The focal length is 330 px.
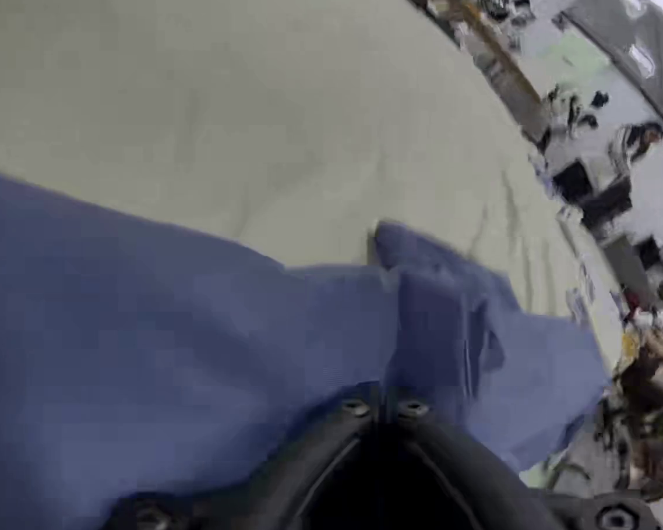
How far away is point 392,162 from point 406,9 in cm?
82.3

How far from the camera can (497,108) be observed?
84.0 cm

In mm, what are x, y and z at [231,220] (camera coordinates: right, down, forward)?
(-42, -18, 135)

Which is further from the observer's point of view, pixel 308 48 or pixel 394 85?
pixel 394 85

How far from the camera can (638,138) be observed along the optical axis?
6.035 feet

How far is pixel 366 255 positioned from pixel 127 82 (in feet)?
0.492

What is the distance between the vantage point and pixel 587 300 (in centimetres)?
49.7

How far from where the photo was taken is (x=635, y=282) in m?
2.389

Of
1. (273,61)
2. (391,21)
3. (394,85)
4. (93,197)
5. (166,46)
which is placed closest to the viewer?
(93,197)

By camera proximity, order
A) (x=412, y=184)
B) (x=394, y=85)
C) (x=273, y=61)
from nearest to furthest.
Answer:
1. (x=273, y=61)
2. (x=412, y=184)
3. (x=394, y=85)

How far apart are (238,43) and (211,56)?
3.4 centimetres

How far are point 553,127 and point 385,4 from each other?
3960mm

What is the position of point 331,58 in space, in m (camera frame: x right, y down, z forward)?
(-0.005, -0.185, 0.262)

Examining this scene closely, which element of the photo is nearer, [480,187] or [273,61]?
[273,61]

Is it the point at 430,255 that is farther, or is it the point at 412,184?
the point at 412,184

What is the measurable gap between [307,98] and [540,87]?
8.584 ft

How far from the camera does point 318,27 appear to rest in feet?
0.909

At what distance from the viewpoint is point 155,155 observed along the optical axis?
12.1 cm

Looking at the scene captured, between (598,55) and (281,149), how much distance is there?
5860 mm

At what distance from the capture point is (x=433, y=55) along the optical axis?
58.6 centimetres

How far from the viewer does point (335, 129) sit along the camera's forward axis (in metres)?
0.213

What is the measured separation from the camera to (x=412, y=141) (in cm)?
28.9

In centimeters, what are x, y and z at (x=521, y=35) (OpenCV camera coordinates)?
(376.3, -470.9, 489.1)
